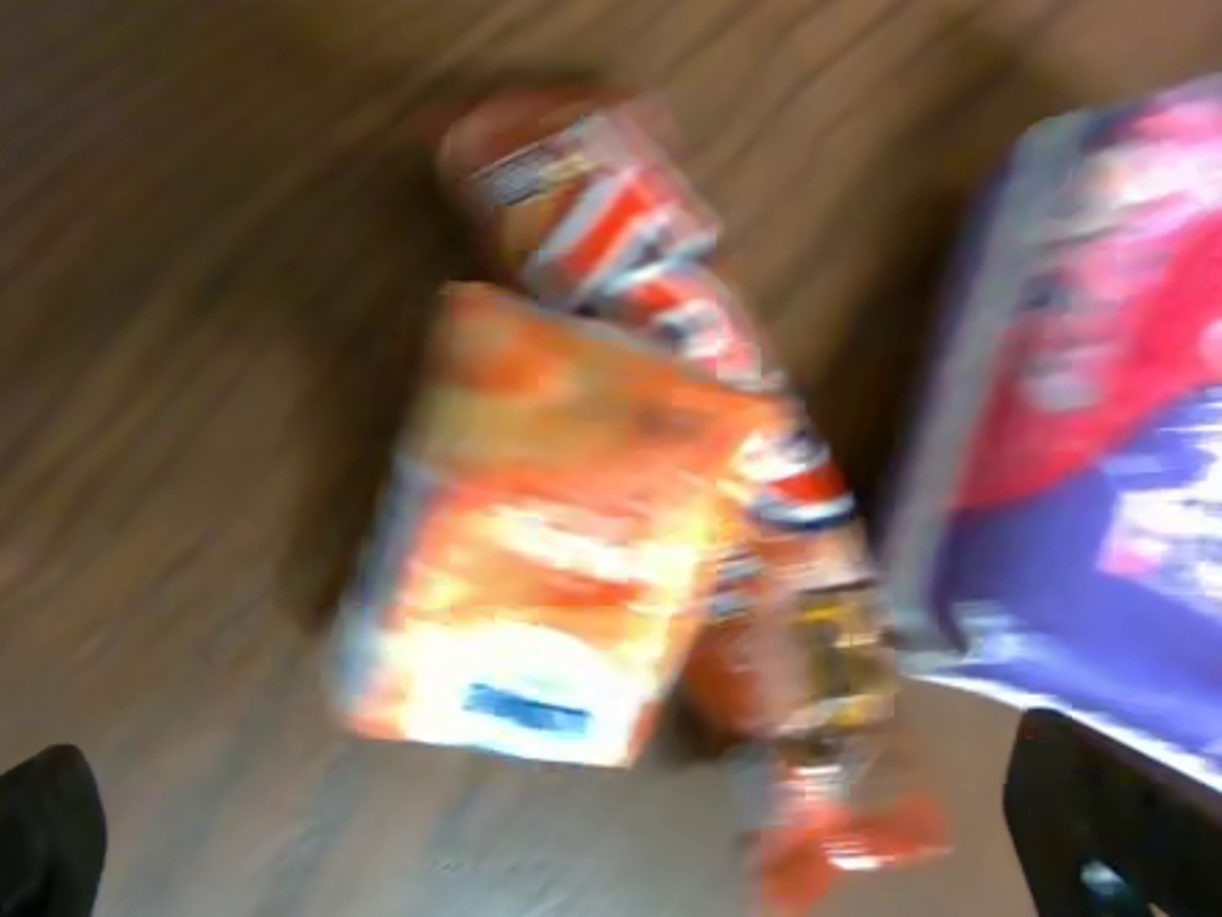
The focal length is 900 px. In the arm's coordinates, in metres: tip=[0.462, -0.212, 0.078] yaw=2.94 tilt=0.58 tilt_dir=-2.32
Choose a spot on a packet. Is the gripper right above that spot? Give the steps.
Packet: pixel (523, 607)
Going straight down, the gripper lands at: (416, 705)
Gap right in the image ≈ 0.017 m
Gap up in the image ≈ 0.017 m
Image right, in the arm's axes = (cos(yaw), sin(yaw)) = (cos(2.94), sin(2.94)) = (-0.980, 0.200)
Image up, in the arm's axes = (-sin(yaw), cos(yaw)) = (-0.200, -0.980)
Move = gap right × image right + gap up × image up = 0.017 × (-0.980, 0.200) + 0.017 × (-0.200, -0.980) = (-0.020, -0.013) m
New position = tip + move = (0.462, -0.212) + (-0.020, -0.013) = (0.442, -0.225) m
Distance to move = √((-0.020)² + (-0.013)²) = 0.024 m
Lined up (within 0.02 m)? 0.024 ≥ 0.02, so no
